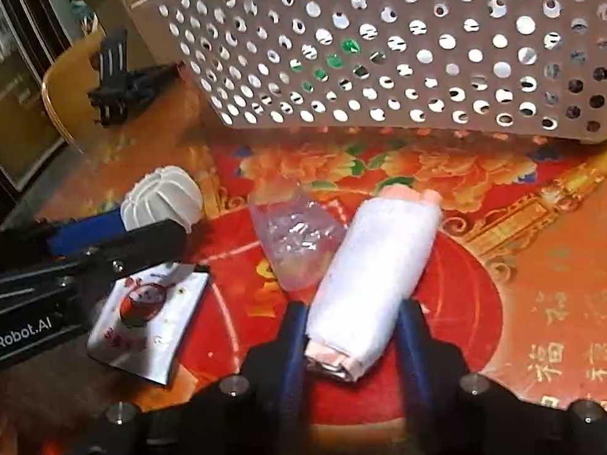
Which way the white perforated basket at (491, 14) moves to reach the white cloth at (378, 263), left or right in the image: left.
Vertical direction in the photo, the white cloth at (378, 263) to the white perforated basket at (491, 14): up.
